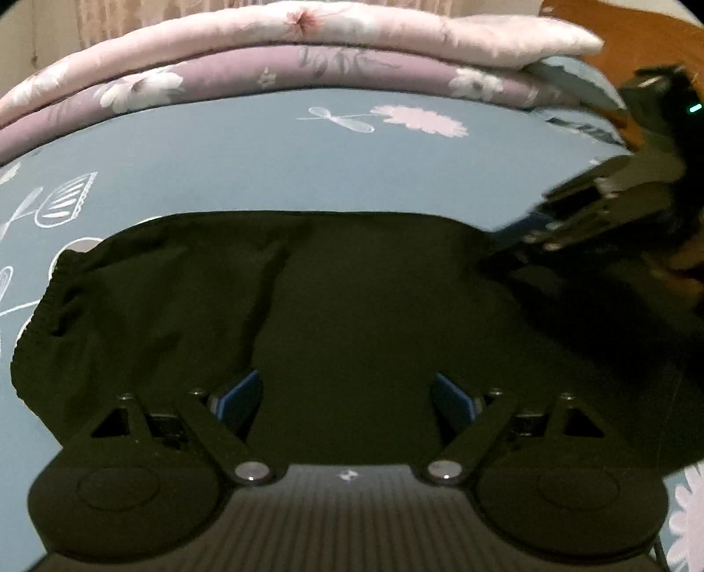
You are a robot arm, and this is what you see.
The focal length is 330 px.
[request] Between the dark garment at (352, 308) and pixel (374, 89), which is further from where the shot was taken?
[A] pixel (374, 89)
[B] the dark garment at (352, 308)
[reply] [A] pixel (374, 89)
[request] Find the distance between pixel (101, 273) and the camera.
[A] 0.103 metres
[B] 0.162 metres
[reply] [B] 0.162 metres
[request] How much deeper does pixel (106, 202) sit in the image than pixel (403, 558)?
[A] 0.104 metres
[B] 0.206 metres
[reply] [B] 0.206 metres
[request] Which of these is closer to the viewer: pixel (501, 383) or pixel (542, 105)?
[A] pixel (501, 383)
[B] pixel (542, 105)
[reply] [A] pixel (501, 383)
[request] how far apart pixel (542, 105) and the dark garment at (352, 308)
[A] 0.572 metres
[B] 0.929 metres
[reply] [B] 0.929 metres
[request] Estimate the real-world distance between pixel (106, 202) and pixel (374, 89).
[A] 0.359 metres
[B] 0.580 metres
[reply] [B] 0.580 metres
